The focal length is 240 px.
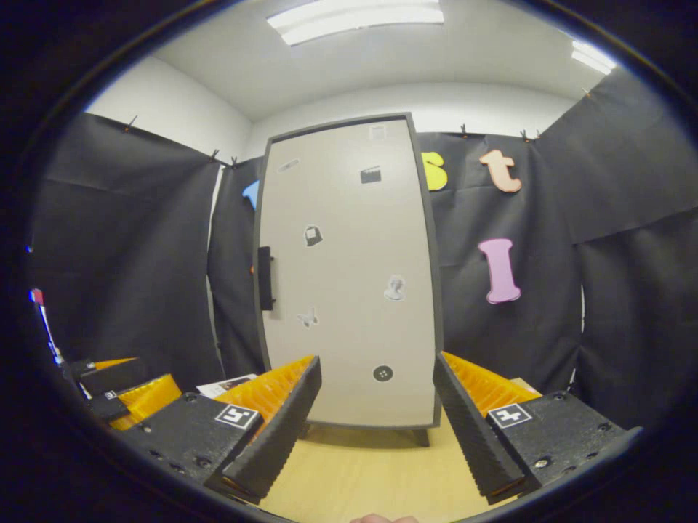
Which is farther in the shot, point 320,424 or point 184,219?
point 184,219

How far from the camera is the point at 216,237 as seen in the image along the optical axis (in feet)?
4.323

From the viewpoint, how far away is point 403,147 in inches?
17.94

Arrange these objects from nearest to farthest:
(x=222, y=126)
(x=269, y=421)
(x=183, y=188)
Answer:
(x=269, y=421) → (x=183, y=188) → (x=222, y=126)

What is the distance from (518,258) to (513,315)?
1.016 feet

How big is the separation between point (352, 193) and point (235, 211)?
3.730ft

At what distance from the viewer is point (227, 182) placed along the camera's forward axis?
4.464ft

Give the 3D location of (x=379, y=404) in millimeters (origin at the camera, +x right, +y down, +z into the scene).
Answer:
(58, 349, 412)

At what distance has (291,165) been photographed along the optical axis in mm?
536

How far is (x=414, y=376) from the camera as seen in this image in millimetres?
396

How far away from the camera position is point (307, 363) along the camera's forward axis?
5.49 inches

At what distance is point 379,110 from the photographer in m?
1.287

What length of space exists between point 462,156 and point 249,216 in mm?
1243

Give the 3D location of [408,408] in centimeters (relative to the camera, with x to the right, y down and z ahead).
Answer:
(11.7, 35.8, 39.4)

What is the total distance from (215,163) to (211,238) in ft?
1.959

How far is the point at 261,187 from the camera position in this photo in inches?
21.85

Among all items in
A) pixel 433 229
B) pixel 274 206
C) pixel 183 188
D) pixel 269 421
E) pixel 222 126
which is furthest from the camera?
pixel 222 126

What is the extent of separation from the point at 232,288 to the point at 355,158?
1129 mm

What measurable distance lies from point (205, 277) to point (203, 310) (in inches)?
8.82

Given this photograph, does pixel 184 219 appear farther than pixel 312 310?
Yes

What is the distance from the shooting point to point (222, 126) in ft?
4.548

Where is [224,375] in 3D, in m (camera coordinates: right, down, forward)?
(-0.819, 0.806, 1.163)

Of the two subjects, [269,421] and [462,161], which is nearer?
[269,421]
